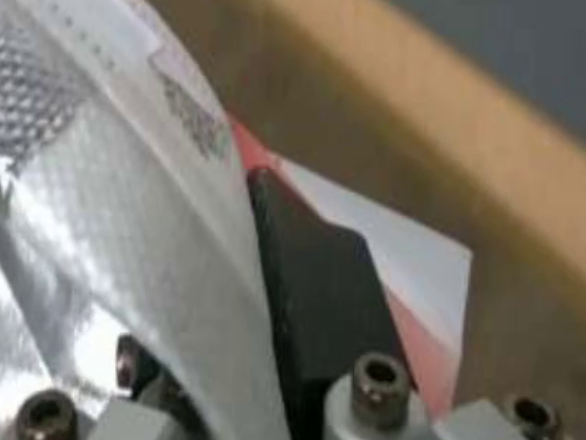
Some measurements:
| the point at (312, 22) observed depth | 37.1 centimeters. |
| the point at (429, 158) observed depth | 32.5 centimeters. |
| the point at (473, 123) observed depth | 32.5 centimeters. |
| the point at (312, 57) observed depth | 36.8 centimeters. |
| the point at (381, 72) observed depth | 34.7 centimeters. |
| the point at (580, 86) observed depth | 32.4 centimeters. |
